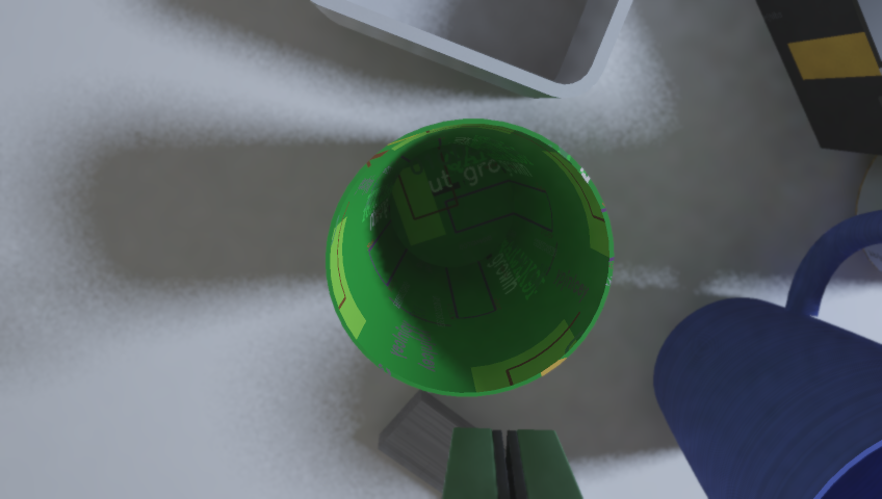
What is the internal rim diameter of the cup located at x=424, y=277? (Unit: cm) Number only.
6

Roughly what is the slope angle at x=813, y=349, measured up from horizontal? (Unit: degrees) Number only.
86

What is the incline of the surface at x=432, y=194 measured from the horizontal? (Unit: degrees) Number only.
0

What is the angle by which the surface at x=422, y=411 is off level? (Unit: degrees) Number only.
1

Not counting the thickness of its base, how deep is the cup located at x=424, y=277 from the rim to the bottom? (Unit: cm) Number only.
7

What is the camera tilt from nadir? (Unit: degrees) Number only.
15

